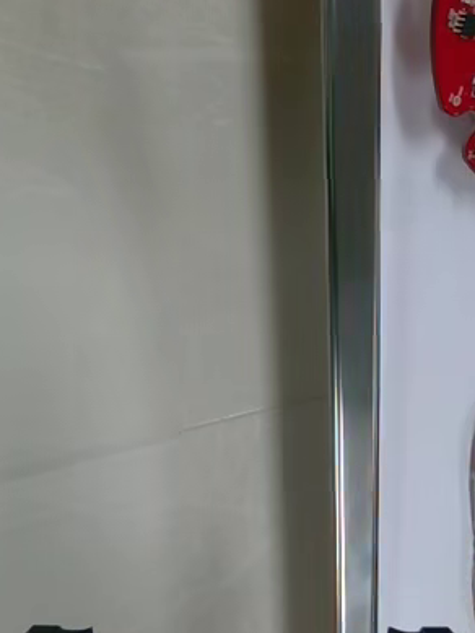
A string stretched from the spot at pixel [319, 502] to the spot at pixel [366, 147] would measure 0.110 m.
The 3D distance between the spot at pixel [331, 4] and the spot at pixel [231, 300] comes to 0.074 m.
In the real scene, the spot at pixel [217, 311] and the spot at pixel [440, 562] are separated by 0.129 m, point to point.
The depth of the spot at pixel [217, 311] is 0.172 m.
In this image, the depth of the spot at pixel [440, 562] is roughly 0.225 m.
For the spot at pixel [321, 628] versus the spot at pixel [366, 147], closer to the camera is the spot at pixel [366, 147].
